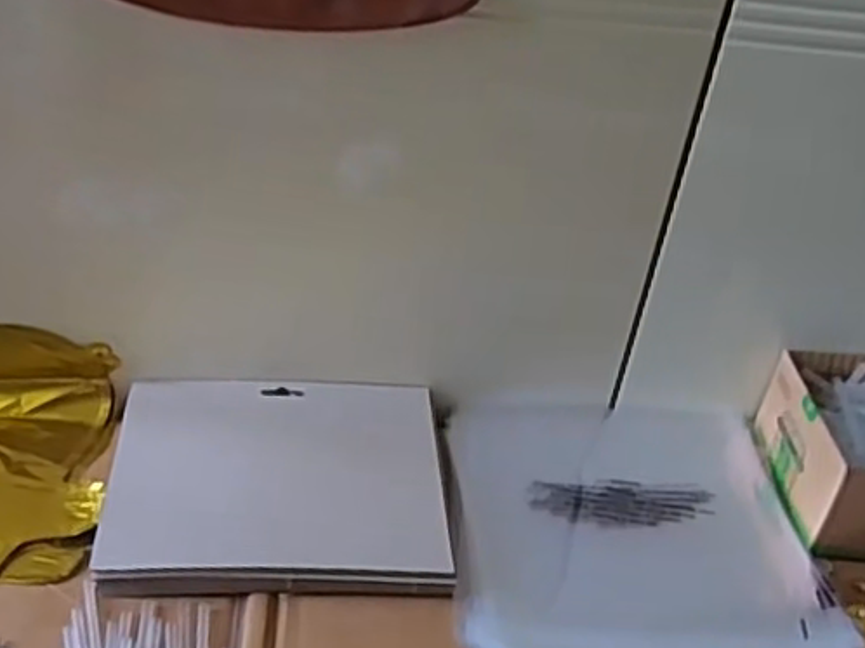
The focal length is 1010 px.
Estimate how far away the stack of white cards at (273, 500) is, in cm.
59.8
